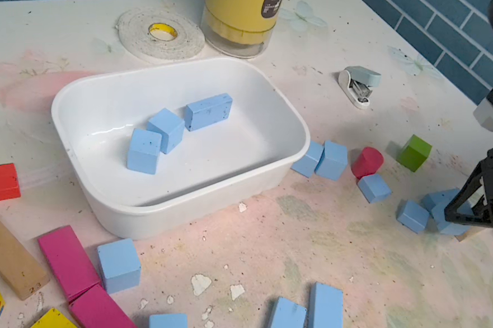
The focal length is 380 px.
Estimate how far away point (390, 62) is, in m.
0.697
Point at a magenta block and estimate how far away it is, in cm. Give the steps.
Pixel: (61, 246)
Edge pixels: (54, 230), (84, 291)
Apparent size = sqrt((84 - 54)^2 + (291 - 230)^2) = 68 px
Physical size ≈ 5.9 cm
Depth = focal length * physical size / apparent size = 380 * 5.9 / 68 = 33.0 cm
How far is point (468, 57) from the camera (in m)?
0.733
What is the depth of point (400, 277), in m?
0.417
